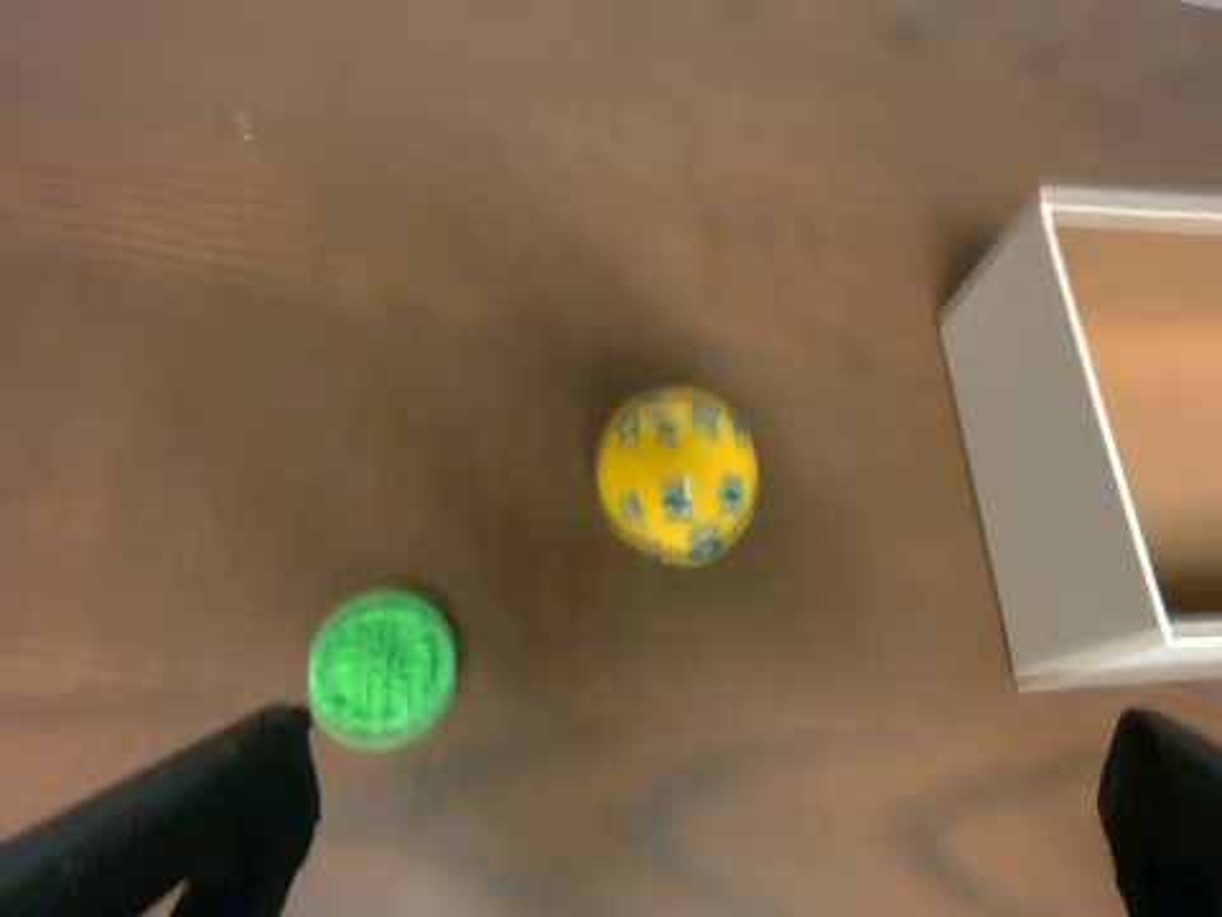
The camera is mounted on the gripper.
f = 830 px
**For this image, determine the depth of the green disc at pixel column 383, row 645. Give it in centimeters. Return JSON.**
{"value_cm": 30.2}

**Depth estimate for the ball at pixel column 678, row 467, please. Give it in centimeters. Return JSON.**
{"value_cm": 31.0}

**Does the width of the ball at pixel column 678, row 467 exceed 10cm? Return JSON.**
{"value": false}

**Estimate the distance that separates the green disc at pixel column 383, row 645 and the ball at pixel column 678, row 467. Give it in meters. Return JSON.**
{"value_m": 0.127}

